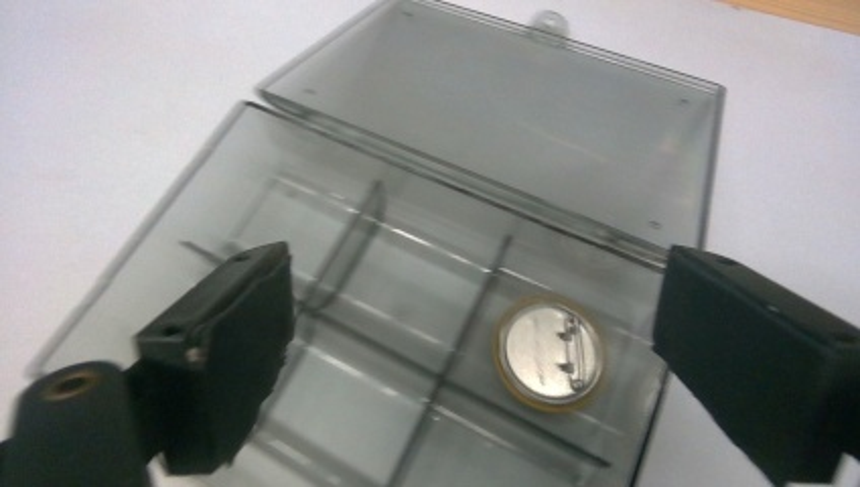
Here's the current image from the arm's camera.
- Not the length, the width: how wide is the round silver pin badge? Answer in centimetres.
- 4.2 centimetres
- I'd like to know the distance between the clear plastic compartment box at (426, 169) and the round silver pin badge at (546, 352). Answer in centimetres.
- 8.5 centimetres
